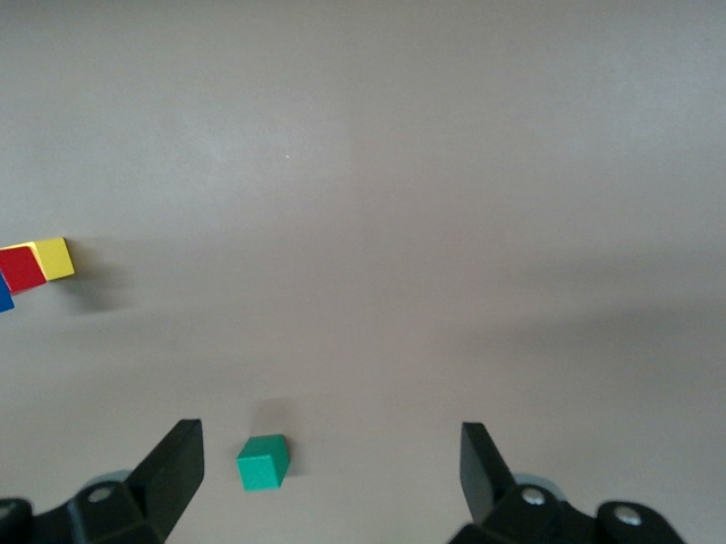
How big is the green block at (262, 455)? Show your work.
True size ≈ 6.5 cm
Edge pixels: (260, 437), (266, 489)
Apparent size = √((266 − 260)² + (489 − 437)²) = 52 px
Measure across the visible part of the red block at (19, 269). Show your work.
True size ≈ 4.9 cm
Edge pixels: (9, 249), (29, 288)
Apparent size = √((29 − 9)² + (288 − 249)²) = 44 px
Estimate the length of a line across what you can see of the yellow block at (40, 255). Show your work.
True size ≈ 4.4 cm
Edge pixels: (37, 240), (44, 276)
Apparent size = √((44 − 37)² + (276 − 240)²) = 37 px
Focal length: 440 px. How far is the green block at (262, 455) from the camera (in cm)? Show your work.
Distance from the camera = focal length × true size / apparent size = 440 × 6.5 / 52 = 55.0 cm
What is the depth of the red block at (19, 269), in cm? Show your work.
Distance from the camera = focal length × true size / apparent size = 440 × 4.9 / 44 = 49.0 cm
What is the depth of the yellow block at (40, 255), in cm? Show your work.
Distance from the camera = focal length × true size / apparent size = 440 × 4.4 / 37 = 52.3 cm
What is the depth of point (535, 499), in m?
0.103
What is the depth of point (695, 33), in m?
0.456
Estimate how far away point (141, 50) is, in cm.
51.3
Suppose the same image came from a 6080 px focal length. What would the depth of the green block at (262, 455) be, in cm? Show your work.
Distance from the camera = focal length × true size / apparent size = 6080 × 6.5 / 52 = 760.0 cm
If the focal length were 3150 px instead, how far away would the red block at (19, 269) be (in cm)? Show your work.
Distance from the camera = focal length × true size / apparent size = 3150 × 4.9 / 44 = 350.8 cm
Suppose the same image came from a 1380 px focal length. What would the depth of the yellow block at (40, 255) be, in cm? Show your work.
Distance from the camera = focal length × true size / apparent size = 1380 × 4.4 / 37 = 164.1 cm
